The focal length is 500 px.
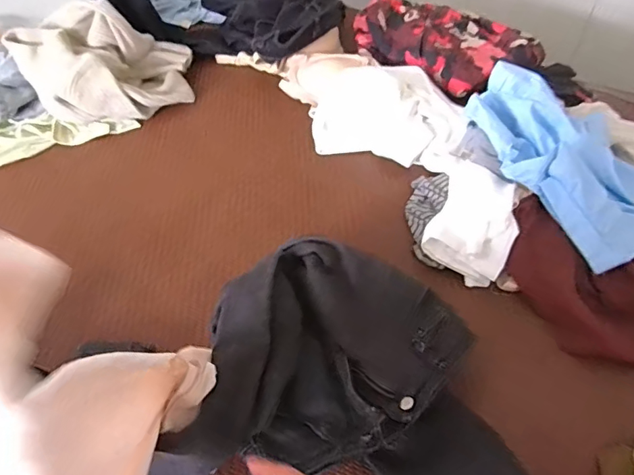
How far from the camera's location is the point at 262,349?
23.49 inches

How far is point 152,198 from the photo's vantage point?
85.9cm

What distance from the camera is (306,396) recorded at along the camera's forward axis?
24.21 inches

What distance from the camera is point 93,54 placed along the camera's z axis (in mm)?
966

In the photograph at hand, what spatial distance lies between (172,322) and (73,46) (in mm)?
659

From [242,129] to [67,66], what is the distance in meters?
0.382

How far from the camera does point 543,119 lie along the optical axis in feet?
2.680

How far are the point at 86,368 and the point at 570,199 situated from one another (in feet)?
2.186

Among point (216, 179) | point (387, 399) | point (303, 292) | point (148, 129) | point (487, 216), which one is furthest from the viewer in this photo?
point (148, 129)

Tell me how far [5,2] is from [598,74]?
213.5 centimetres

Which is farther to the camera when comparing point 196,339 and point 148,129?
point 148,129

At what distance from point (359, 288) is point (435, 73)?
1.986ft

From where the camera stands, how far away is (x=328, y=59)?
1.082 m

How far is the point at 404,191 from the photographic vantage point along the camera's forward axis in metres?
0.880

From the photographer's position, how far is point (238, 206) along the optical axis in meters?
0.849

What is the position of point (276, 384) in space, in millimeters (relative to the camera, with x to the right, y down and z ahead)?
(-49, 173, 586)

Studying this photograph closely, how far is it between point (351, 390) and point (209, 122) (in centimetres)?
65.1

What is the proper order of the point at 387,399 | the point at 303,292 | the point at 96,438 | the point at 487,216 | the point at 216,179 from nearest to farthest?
the point at 96,438
the point at 387,399
the point at 303,292
the point at 487,216
the point at 216,179

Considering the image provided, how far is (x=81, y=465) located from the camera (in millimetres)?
359

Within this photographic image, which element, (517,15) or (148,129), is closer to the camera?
(148,129)

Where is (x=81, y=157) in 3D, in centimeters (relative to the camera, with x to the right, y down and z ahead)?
(-46.9, -15.9, 95.3)

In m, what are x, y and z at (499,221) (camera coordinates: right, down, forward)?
(0.261, -0.023, 0.739)

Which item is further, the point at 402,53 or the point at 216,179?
the point at 402,53
